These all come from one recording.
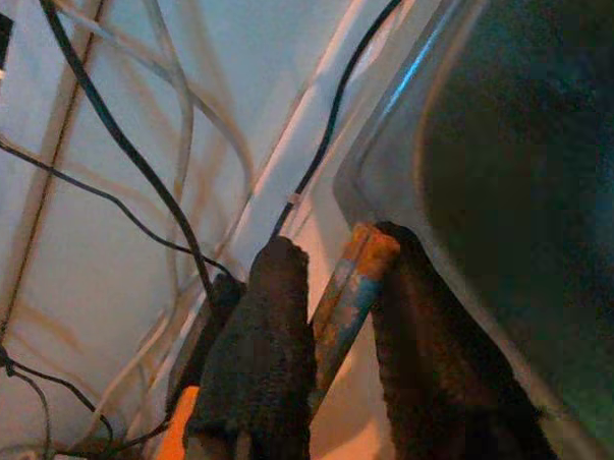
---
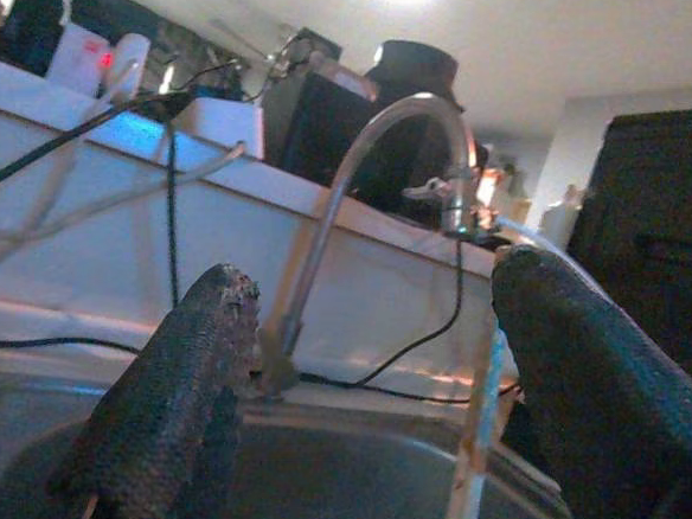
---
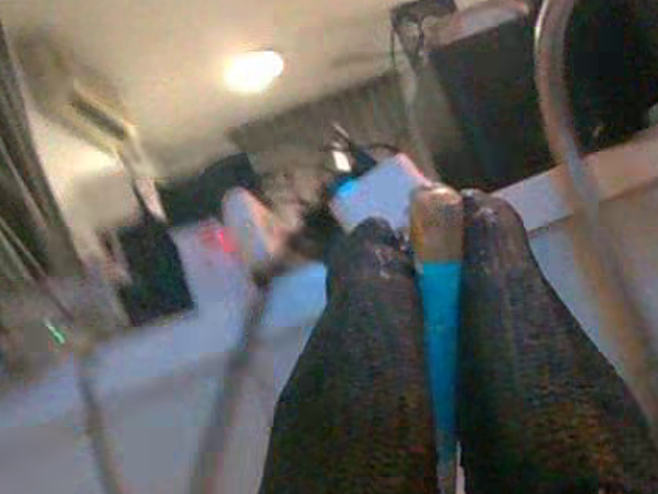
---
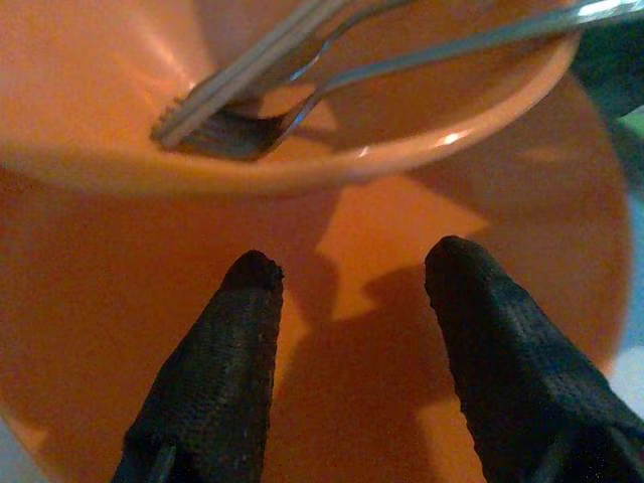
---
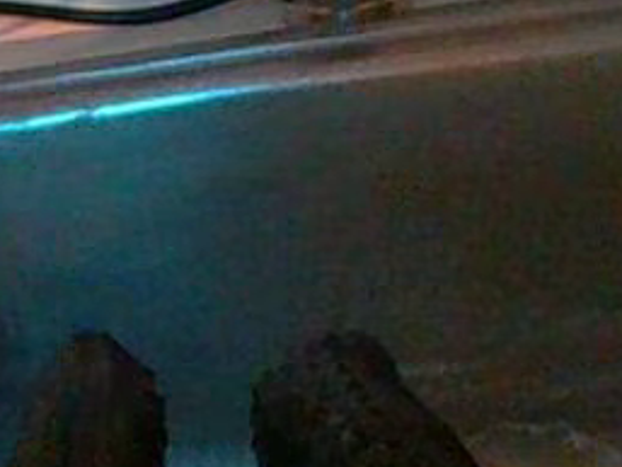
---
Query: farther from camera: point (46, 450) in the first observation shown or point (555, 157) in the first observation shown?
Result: point (46, 450) in the first observation shown
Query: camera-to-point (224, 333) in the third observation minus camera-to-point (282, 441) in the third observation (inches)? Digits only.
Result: 14.6
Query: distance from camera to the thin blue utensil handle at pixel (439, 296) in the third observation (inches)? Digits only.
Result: 3.2
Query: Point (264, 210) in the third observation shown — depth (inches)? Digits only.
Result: 18.8
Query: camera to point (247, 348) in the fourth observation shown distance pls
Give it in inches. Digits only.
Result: 2.7
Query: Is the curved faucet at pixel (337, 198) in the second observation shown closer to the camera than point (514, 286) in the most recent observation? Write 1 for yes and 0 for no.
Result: 0
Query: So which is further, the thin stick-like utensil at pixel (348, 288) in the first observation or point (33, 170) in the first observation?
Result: point (33, 170) in the first observation
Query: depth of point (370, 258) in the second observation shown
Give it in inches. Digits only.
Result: 23.7
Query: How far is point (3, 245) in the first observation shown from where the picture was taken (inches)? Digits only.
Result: 13.2
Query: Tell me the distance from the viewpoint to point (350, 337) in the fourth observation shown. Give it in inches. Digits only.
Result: 4.2
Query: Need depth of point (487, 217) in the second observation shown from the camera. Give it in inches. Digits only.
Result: 14.7
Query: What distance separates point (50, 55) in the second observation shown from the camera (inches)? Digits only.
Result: 17.2
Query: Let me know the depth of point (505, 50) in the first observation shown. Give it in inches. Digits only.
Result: 9.2
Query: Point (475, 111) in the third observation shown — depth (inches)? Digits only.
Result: 22.5
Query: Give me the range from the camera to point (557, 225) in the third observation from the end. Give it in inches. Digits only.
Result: 17.6
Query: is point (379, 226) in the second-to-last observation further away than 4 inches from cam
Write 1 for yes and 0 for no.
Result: 1
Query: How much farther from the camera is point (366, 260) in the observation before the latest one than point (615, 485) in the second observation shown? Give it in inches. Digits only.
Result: 2.4
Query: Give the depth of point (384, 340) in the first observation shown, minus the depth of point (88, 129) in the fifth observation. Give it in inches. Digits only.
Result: -8.9
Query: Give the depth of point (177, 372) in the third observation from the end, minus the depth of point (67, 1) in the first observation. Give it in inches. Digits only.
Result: 7.3
